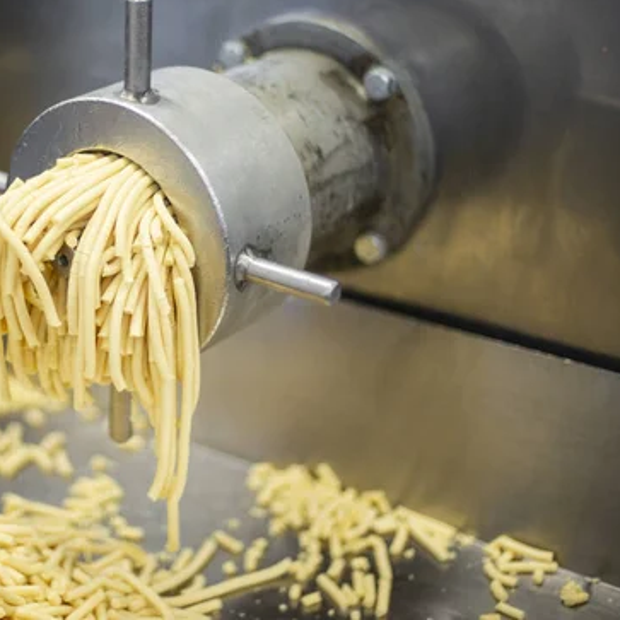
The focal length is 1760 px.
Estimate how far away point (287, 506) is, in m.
1.144
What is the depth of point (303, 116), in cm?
101.9
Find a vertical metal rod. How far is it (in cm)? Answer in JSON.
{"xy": [139, 48], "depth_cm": 92.0}
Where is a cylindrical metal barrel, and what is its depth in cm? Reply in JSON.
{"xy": [321, 137], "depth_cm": 102.5}
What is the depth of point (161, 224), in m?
0.920
